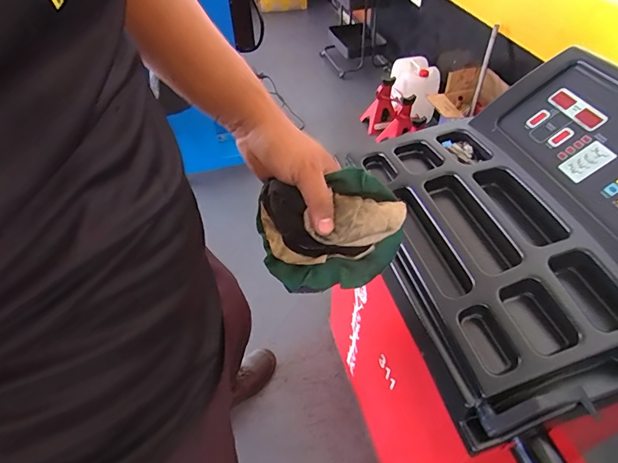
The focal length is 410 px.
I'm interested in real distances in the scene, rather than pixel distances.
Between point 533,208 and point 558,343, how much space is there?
248mm

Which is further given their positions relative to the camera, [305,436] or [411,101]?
[411,101]

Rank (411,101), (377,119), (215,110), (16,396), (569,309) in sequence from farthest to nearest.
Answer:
(377,119)
(411,101)
(569,309)
(215,110)
(16,396)

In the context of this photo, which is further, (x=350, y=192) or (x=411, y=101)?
(x=411, y=101)

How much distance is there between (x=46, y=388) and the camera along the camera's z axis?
0.26m

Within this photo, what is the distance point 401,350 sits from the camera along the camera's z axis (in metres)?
1.15

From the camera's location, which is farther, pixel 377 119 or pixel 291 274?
pixel 377 119

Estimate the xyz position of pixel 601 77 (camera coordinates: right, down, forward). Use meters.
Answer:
(0.536, -0.283, 0.722)

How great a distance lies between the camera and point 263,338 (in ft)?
4.33

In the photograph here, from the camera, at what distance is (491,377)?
1.715 feet

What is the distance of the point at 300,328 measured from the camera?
1.36 meters

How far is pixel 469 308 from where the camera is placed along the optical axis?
581 millimetres

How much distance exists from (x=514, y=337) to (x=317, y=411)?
83.6 centimetres

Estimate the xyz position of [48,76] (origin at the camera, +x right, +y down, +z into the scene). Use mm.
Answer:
(-116, -69, 186)

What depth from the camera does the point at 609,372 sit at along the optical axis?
552 millimetres

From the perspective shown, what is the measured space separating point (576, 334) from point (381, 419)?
763 mm

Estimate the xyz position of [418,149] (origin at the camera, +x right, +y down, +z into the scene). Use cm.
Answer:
(23.1, -17.2, 84.6)

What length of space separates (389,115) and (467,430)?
1880mm

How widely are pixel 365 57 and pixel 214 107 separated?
2.59 meters

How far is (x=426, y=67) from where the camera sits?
84.76 inches

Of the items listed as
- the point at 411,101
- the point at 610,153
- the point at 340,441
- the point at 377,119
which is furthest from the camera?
the point at 377,119

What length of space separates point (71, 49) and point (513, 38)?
1825mm

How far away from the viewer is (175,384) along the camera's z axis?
392 mm
